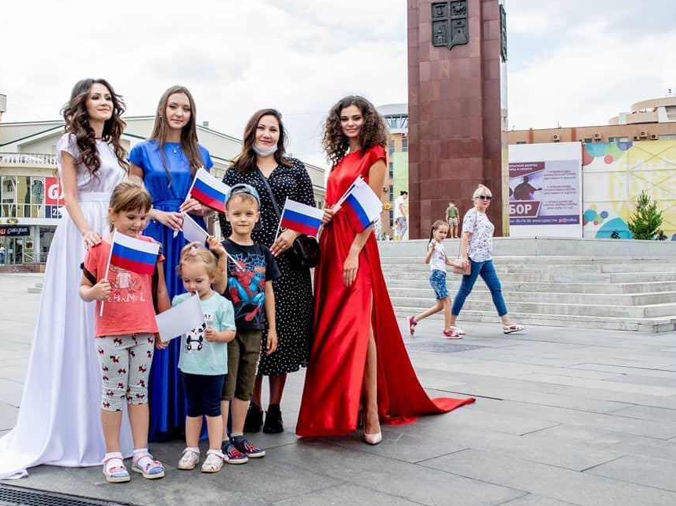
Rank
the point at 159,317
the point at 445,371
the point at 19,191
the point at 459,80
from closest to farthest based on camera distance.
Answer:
1. the point at 159,317
2. the point at 445,371
3. the point at 459,80
4. the point at 19,191

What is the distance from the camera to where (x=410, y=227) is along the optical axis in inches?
853

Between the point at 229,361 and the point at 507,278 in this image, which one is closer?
the point at 229,361

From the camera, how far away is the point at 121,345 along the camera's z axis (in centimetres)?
364

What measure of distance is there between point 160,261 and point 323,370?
1187 millimetres

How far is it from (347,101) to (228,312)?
159 cm

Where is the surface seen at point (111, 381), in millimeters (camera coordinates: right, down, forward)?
(-1108, 629, 3663)

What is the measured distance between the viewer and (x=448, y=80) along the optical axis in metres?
21.0

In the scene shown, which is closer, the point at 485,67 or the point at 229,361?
the point at 229,361

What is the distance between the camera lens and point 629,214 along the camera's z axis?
6935cm

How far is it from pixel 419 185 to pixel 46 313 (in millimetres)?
17860

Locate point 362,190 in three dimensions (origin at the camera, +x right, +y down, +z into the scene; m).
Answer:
(0.14, -0.36, 4.38)

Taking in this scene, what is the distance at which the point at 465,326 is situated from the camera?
37.0ft

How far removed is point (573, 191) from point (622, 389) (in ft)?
218

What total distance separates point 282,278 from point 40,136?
50.9m

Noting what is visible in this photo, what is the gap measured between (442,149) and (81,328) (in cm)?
1786

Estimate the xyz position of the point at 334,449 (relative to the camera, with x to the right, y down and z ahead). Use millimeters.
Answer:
(-22, 1091, 4201)

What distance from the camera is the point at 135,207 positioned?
3642mm

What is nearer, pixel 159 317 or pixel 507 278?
pixel 159 317

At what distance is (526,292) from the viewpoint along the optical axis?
1258 cm

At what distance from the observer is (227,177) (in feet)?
15.3

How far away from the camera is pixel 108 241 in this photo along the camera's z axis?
3.70 meters

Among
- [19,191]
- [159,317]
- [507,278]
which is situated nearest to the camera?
[159,317]
